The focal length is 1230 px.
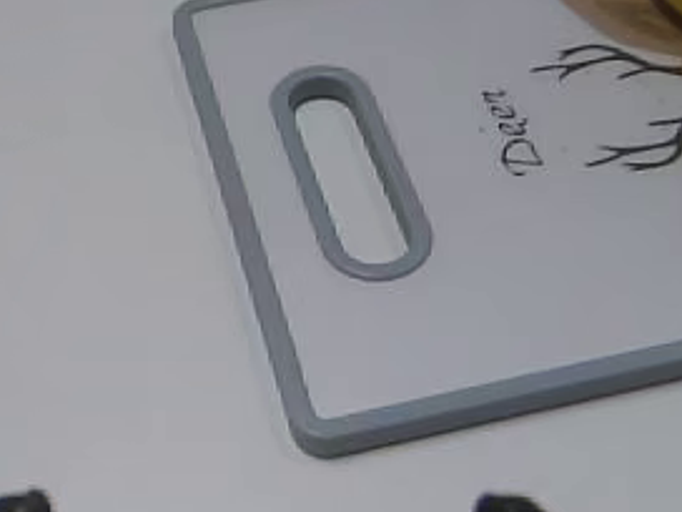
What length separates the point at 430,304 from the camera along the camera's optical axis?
41.5 centimetres

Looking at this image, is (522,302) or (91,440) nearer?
(91,440)

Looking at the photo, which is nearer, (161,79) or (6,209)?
(6,209)

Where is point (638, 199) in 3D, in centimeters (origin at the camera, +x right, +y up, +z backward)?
(10.4, 2.0, -44.6)

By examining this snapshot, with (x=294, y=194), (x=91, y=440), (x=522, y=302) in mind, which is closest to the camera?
(x=91, y=440)

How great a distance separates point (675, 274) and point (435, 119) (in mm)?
106

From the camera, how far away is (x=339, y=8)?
513 millimetres

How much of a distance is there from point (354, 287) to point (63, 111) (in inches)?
5.87

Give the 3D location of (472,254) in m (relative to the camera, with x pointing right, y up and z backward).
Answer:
(0.045, 0.000, -0.429)

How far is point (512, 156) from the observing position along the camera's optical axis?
45.9 centimetres

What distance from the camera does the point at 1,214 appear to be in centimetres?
44.9

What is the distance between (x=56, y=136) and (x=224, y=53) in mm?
76

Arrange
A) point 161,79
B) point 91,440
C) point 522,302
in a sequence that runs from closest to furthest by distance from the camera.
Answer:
1. point 91,440
2. point 522,302
3. point 161,79

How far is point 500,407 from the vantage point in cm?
39.3

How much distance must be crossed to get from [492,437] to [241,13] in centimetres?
21.7

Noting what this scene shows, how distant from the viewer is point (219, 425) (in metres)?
0.39

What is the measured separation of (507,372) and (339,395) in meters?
0.05

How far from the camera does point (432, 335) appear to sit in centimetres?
40.7

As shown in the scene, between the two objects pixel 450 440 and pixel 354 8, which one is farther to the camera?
pixel 354 8

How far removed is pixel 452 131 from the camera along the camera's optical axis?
1.533ft

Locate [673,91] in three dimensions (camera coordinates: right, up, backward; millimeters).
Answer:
(125, 62, -481)

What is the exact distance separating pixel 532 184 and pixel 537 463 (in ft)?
0.36

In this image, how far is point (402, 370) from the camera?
1.305ft
